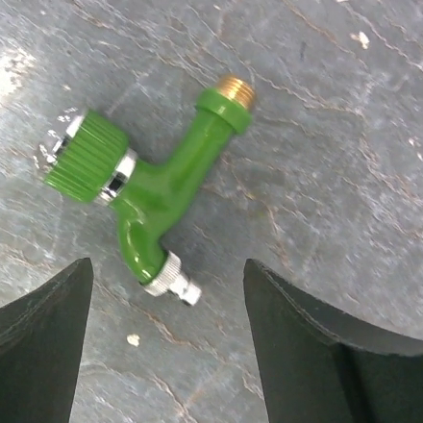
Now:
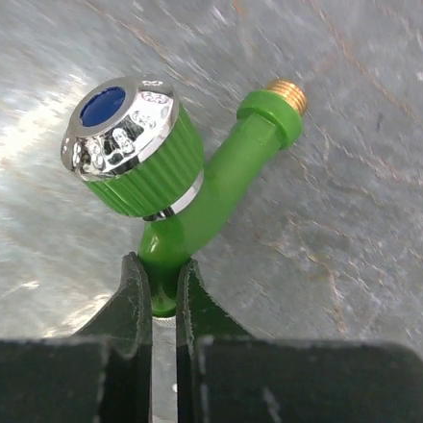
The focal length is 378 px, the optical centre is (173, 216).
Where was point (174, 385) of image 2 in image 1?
[129, 337]
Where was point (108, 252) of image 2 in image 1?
[41, 212]
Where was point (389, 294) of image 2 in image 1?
[328, 224]
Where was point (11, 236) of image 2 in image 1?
out of view
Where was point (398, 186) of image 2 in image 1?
[327, 115]
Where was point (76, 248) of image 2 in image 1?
[6, 212]
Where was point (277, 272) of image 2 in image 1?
[216, 214]
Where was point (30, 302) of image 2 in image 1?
out of view
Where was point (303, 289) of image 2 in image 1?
[244, 228]
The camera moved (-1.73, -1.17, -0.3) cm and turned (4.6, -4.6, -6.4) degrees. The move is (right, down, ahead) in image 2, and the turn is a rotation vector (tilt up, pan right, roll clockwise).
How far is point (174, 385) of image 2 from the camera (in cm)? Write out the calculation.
In image 1: (129, 337)
Lens distortion: small
Corrected for the turn = (129, 337) rotated by (-4.6, 4.6, 6.4) degrees = (143, 366)
Disparity in x = 143 − 174 = -31 px
Pixels from centre = 143 − 173 = -30 px
Depth = (focal length × move right − pixels from centre × move ahead) ÷ disparity = (378 × (-1.73) − (-30) × (-0.3)) ÷ (-31) = (-653.94 − 9) ÷ (-31) = -662.94 ÷ (-31) = 21.4 cm
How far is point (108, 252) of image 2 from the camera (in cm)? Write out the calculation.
In image 1: (41, 212)
Lens distortion: small
Corrected for the turn = (41, 212) rotated by (-4.6, 4.6, 6.4) degrees = (74, 229)
Disparity in x = 74 − 108 = -34 px
Pixels from centre = 74 − 173 = -99 px
Depth = (focal length × move right − pixels from centre × move ahead) ÷ disparity = (378 × (-1.73) − (-99) × (-0.3)) ÷ (-34) = (-653.94 − 29.7) ÷ (-34) = -683.64 ÷ (-34) = 20.1 cm
